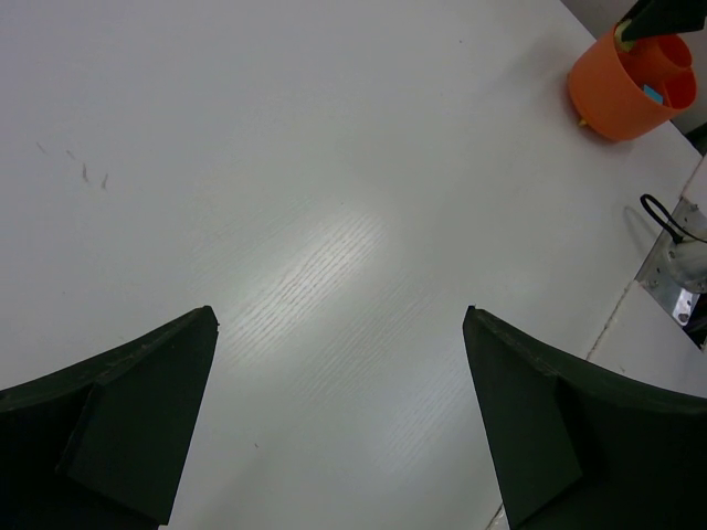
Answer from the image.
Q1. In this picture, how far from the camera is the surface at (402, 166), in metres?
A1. 0.491 metres, roughly.

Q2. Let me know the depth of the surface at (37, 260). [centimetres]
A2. Roughly 33.9 centimetres from the viewpoint.

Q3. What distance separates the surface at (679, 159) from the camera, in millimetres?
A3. 685 millimetres.

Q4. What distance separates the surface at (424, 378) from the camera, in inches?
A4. 16.5 inches, roughly.

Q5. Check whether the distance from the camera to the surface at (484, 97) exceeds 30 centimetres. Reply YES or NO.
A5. YES

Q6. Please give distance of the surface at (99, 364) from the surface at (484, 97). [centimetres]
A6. Roughly 58.2 centimetres.

